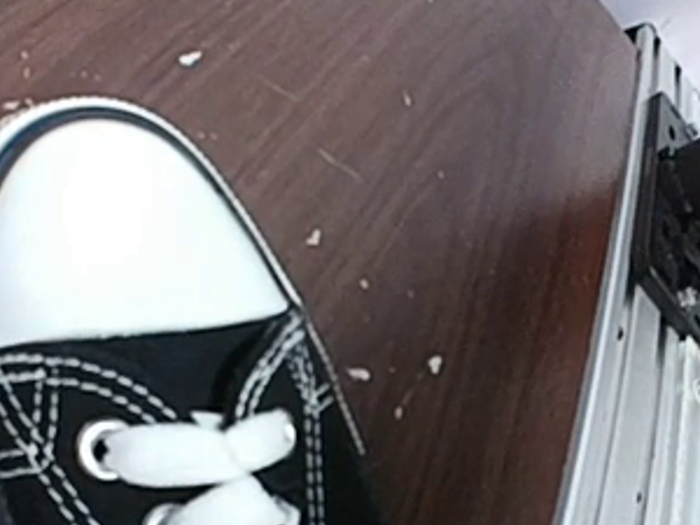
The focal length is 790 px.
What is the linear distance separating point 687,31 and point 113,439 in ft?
1.942

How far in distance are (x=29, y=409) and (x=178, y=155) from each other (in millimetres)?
63

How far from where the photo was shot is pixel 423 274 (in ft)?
0.824

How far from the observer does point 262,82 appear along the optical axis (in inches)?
9.43

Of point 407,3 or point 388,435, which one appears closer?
point 388,435

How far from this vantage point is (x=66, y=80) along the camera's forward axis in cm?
19.0

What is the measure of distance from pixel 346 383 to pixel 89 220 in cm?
9.8

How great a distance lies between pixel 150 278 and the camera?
13.5 cm

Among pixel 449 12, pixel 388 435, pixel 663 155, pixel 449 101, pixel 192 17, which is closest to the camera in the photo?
pixel 388 435

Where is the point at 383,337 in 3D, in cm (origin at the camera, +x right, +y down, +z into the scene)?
(1.0, 2.2, 22.6)

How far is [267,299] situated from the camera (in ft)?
0.517

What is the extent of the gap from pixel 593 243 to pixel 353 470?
222mm

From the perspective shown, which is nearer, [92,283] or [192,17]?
[92,283]

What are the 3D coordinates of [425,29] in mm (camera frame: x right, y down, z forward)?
(31, -99, 324)

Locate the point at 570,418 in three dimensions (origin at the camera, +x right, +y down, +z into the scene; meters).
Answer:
(0.081, 0.056, 0.276)

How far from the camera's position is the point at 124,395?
120 mm

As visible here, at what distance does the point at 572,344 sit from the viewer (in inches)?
11.73

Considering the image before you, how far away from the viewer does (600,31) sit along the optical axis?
1.608 feet

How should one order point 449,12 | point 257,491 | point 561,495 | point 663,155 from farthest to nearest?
point 663,155 → point 449,12 → point 561,495 → point 257,491

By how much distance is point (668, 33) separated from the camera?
58.2 centimetres

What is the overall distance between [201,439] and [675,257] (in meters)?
0.323

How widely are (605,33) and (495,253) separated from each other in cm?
28.1

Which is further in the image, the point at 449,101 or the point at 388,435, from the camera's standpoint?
the point at 449,101
